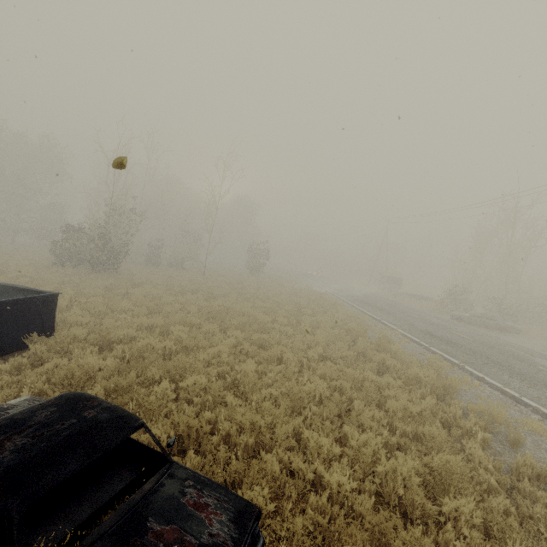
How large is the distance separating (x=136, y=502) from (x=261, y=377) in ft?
15.7

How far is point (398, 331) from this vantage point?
15.1 metres

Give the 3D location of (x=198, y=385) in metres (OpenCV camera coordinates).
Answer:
(-1.79, 2.69, 6.54)

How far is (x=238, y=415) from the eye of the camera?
15.9 feet

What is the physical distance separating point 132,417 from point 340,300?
2308 cm

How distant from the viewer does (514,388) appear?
344 inches

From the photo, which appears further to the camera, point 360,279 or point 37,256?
point 360,279

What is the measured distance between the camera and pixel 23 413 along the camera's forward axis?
10.4 feet

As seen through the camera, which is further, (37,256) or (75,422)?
(37,256)

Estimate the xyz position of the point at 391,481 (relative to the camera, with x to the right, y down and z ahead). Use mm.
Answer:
(1813, 3210, 4219)

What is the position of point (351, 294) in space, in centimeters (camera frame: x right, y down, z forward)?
(835, 224, 2922)

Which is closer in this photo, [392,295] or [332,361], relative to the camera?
[332,361]

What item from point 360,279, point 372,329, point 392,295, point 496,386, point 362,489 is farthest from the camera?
point 360,279

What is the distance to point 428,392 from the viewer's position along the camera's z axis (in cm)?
732

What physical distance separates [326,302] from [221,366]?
534 inches

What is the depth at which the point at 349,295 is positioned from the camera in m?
28.3

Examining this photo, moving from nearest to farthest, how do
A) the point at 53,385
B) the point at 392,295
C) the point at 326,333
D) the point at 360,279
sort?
the point at 53,385, the point at 326,333, the point at 392,295, the point at 360,279

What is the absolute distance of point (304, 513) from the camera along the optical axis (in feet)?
12.8

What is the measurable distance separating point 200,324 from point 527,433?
34.2 ft

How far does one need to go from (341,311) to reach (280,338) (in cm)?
761

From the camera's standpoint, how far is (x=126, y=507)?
2717 mm

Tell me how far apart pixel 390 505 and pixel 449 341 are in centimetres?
1179

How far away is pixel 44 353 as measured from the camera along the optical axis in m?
6.63
